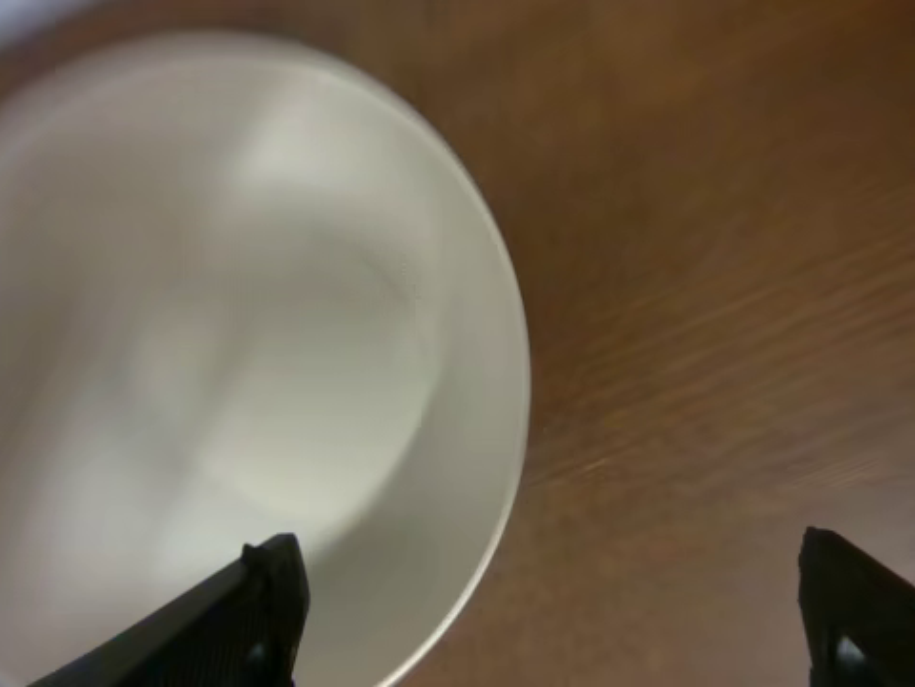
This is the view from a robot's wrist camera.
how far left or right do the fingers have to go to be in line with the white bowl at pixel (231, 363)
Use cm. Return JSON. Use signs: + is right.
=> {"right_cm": -11.4}
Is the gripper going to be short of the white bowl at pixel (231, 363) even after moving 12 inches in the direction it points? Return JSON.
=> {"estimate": false}
